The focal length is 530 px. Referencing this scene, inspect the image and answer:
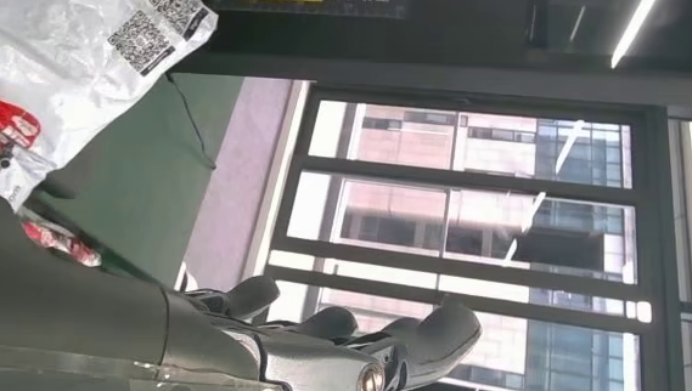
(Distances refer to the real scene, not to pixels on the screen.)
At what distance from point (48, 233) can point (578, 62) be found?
1.617ft

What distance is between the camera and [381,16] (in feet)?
1.547

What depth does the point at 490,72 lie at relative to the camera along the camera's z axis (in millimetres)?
443

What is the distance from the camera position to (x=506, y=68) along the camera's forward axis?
1.437ft

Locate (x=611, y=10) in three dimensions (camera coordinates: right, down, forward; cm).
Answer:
(22.3, -15.6, 43.8)

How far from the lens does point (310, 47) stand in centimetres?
47.1

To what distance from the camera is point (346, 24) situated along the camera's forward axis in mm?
475

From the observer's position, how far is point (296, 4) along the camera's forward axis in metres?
0.490

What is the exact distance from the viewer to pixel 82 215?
529 mm

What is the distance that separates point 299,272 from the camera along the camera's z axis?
2.712 metres

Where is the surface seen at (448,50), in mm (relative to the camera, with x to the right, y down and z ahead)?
(88, -125, 450)

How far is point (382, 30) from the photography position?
1.528ft

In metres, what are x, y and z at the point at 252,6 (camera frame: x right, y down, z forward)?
(-0.090, -0.182, 0.497)
